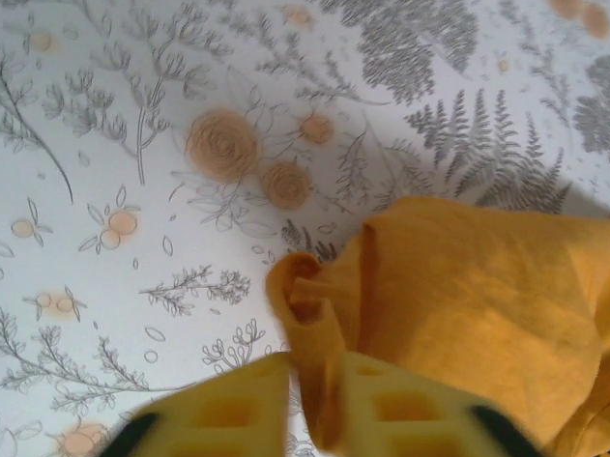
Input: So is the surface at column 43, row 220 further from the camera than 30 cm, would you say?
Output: no
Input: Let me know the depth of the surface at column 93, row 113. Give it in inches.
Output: 7.3 in
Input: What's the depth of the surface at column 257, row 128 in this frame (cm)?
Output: 21.2 cm
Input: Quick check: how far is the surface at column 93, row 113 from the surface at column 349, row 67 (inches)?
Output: 5.8 in
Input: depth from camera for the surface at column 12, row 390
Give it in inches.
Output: 6.7 in
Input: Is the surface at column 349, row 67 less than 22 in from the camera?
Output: yes
